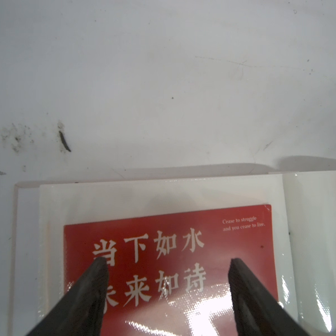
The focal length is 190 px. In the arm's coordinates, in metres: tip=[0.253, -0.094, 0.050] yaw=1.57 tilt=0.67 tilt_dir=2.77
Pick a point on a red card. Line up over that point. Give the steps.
Red card: at (247, 238)
Spot straight below the gripper: (162, 254)
Error right in the picture ≈ 0.063 m
Error up in the picture ≈ 0.006 m
Picture right, in the arm's axes = (cos(yaw), sin(yaw)) = (cos(1.57), sin(1.57)) = (0.001, 1.000)
Picture up, in the arm's axes = (-sin(yaw), cos(yaw)) = (-1.000, 0.001)
Move = error right · picture right + error up · picture up = 0.063 · (0.001, 1.000) + 0.006 · (-1.000, 0.001) = (-0.006, 0.063) m
Goal = tip + move = (0.253, -0.094) + (-0.006, 0.063) = (0.247, -0.031) m
Distance to move = √((-0.006)² + 0.063²) = 0.063 m
Lined up before moving (within 0.02 m)? 0.063 ≥ 0.02, so no
